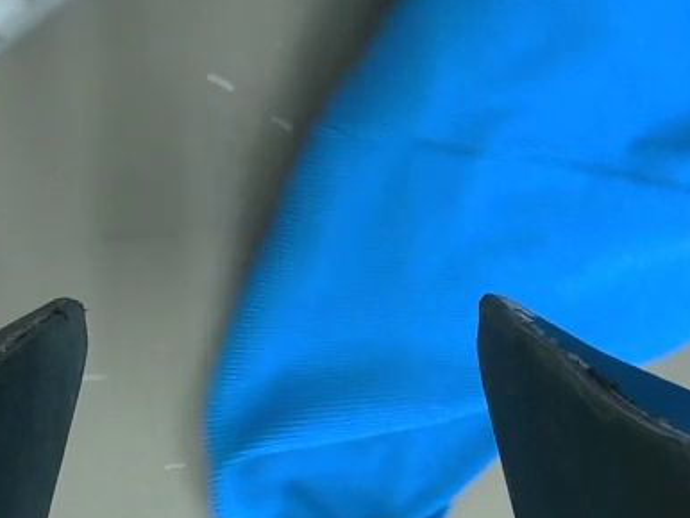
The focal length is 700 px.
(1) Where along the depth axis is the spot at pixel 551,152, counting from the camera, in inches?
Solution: 8.1 inches
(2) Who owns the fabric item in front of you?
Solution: I can't tell who owns it from the photo.
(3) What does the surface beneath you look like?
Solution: A plain greyish-beige surface with small light marks
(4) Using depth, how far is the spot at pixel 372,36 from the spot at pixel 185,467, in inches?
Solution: 5.7 inches
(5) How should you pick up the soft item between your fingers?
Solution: Pinch a fold of the fabric gently and lift it slowly so it doesn't slip or snag.
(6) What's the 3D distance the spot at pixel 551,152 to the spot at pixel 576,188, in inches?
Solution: 0.5 inches
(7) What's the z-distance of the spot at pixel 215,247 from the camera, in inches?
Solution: 8.0 inches
